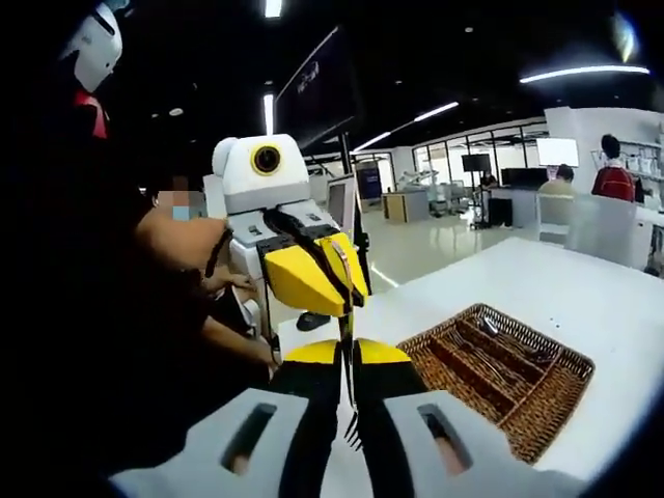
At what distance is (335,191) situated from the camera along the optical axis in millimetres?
857

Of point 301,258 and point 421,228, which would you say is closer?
point 301,258

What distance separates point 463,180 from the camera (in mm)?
5564

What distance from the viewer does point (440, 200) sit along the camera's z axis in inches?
227.38

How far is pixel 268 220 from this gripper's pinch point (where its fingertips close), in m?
0.113

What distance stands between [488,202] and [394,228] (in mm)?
2347

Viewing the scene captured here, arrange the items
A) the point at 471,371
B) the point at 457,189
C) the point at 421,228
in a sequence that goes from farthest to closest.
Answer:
the point at 457,189, the point at 421,228, the point at 471,371

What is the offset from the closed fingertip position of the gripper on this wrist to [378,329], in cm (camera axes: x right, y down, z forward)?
(7.3, 16.4, 39.2)

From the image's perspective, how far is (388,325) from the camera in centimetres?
52.9

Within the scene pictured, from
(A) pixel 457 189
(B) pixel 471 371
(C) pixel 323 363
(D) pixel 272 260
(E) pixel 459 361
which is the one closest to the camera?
(C) pixel 323 363

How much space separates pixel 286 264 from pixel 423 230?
16.020 feet

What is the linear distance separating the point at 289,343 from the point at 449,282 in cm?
53.3

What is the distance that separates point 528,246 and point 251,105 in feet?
12.234

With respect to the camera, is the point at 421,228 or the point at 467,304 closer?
the point at 467,304

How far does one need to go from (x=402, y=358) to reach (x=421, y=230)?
489.8 cm

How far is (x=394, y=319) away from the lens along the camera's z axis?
54.8cm

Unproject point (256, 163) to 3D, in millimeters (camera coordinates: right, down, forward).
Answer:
(-72, -65, 161)

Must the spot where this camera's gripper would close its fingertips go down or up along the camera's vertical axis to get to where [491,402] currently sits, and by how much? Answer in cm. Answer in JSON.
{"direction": "down", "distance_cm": 20.1}

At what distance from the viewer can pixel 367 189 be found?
22.725 ft

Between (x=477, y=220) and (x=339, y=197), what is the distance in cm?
465.4

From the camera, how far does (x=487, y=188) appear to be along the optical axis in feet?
13.419

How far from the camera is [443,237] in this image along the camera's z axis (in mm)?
3983

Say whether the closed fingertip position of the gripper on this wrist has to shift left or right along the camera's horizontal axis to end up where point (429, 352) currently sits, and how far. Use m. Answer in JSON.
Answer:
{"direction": "right", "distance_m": 0.164}

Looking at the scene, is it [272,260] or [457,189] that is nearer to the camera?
[272,260]

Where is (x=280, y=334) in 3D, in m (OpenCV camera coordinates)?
(-0.179, 0.257, 0.556)

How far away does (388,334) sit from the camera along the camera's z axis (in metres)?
0.492

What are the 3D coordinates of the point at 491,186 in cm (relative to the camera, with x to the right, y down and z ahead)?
(338.6, -130.3, 413.3)
